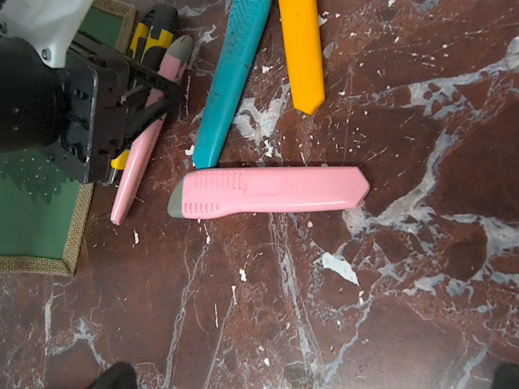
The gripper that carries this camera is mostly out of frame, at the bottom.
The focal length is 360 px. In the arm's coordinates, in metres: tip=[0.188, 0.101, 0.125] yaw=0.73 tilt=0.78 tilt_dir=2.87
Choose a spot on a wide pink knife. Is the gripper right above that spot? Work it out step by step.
Wide pink knife: at (271, 191)
Where the gripper would land: (415, 307)
Gap right in the picture ≈ -0.089 m
Gap up in the picture ≈ 0.064 m
Picture right, in the arm's axes = (cos(yaw), sin(yaw)) = (cos(0.73), sin(0.73)) = (0.745, 0.667)
Picture up, in the arm's axes = (-sin(yaw), cos(yaw)) = (-0.667, 0.745)
Move = gap right × picture right + gap up × picture up = -0.089 × (0.745, 0.667) + 0.064 × (-0.667, 0.745) = (-0.109, -0.012) m
Target = tip + move = (0.188, 0.101) + (-0.109, -0.012) = (0.079, 0.089) m
Distance to move = √((-0.109)² + (-0.012)²) = 0.110 m
Lined up (within 0.02 m)? 0.110 ≥ 0.02, so no
